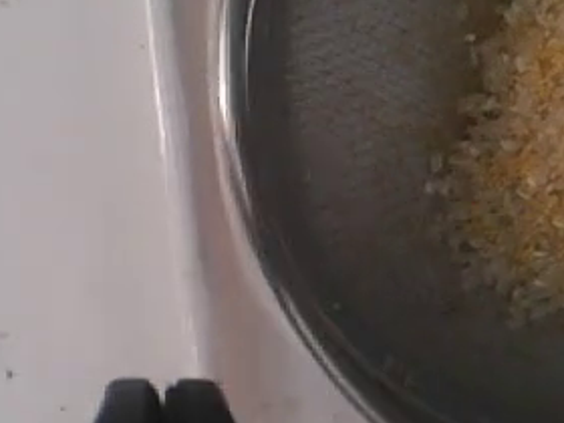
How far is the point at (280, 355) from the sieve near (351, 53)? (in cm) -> Roughly 8.0 cm
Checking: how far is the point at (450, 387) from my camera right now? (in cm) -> Roughly 25.9 cm
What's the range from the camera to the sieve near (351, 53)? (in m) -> Roughly 0.259 m
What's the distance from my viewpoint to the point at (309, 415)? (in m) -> Roughly 0.263 m
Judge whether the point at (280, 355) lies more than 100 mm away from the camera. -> Yes
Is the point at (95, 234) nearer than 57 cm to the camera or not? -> Yes
